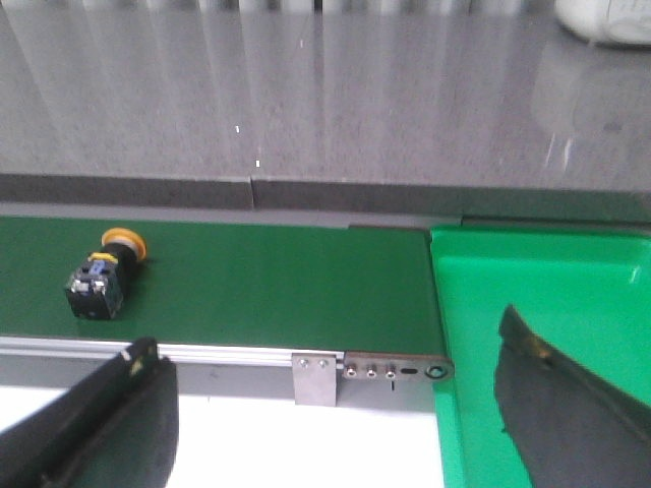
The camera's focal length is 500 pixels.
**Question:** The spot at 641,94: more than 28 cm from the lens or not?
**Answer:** Yes.

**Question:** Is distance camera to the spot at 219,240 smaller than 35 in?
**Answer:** Yes.

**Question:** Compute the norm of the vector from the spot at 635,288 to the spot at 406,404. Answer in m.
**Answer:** Approx. 0.286 m.

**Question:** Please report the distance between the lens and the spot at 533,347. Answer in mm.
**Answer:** Approx. 100 mm.

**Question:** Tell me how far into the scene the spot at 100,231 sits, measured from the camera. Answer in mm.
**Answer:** Approx. 485 mm.

